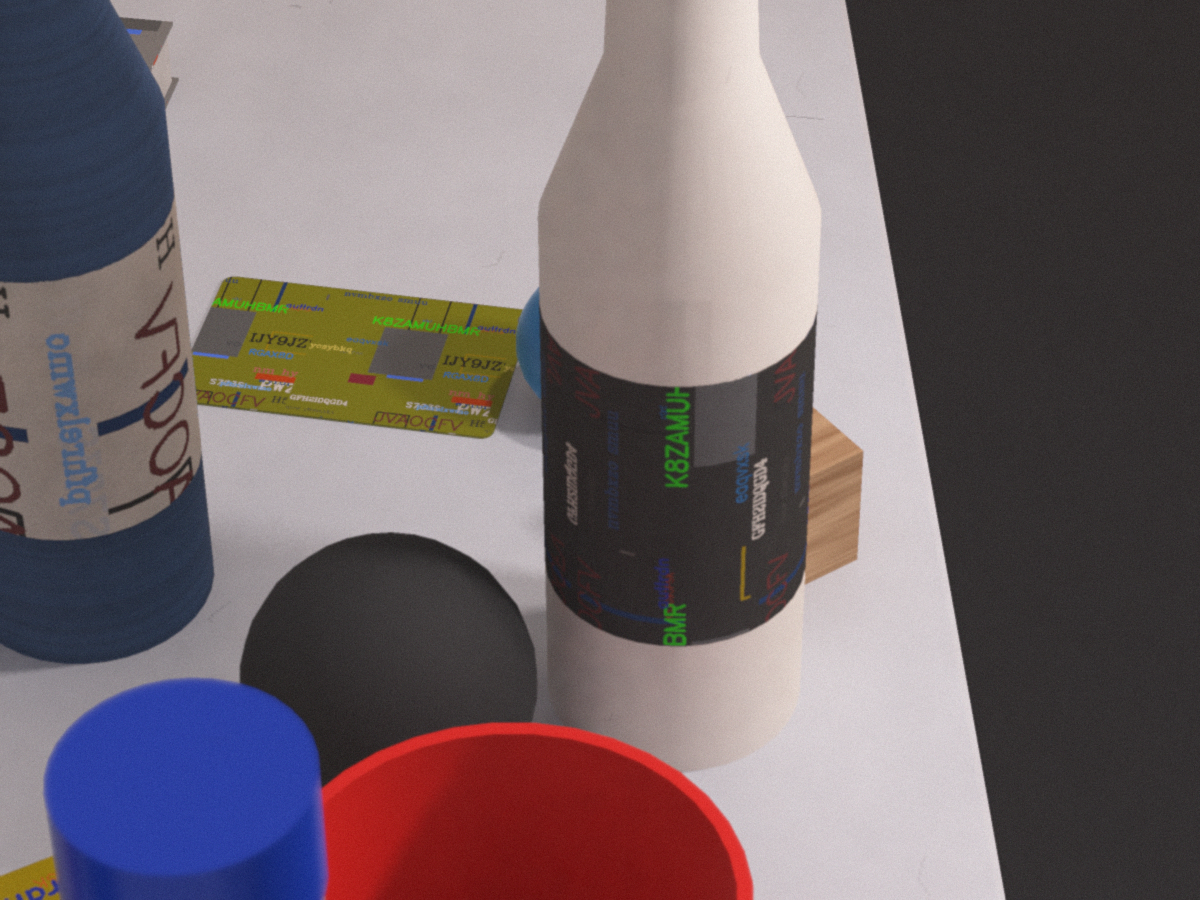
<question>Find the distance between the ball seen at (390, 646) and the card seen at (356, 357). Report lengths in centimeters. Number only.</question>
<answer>18.5</answer>
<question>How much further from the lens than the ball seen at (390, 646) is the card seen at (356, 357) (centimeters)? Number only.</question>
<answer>17.2</answer>
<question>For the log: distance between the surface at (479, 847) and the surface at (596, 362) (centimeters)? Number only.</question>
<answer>11.1</answer>
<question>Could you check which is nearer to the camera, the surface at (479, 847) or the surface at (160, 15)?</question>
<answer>surface at (479, 847)</answer>
